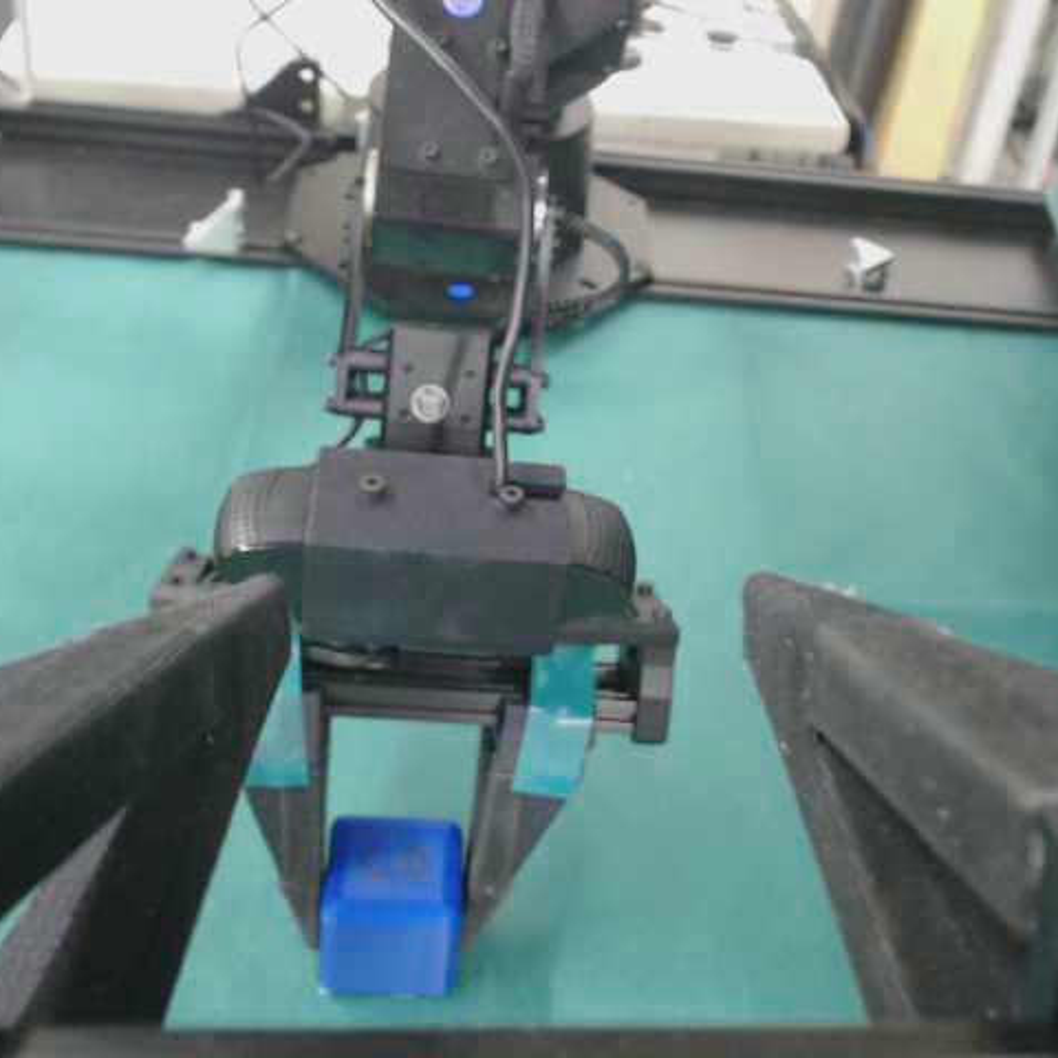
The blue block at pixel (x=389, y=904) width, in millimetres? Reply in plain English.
Edge to edge, the blue block at pixel (x=389, y=904) spans 39 mm.
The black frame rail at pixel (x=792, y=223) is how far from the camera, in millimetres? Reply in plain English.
The z-distance from the camera to the black frame rail at pixel (x=792, y=223) is 840 mm.
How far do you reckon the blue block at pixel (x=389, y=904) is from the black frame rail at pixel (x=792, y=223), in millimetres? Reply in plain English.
The Euclidean distance from the blue block at pixel (x=389, y=904) to the black frame rail at pixel (x=792, y=223) measures 573 mm.
